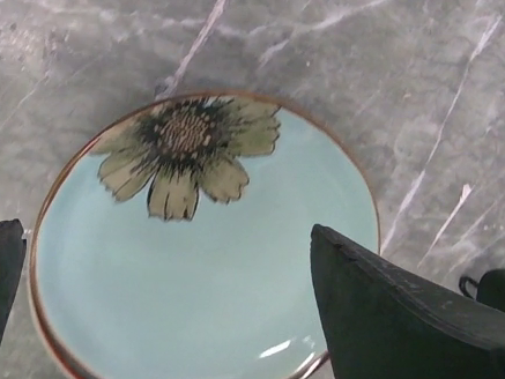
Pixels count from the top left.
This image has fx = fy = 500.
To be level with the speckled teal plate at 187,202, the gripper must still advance 9 cm.
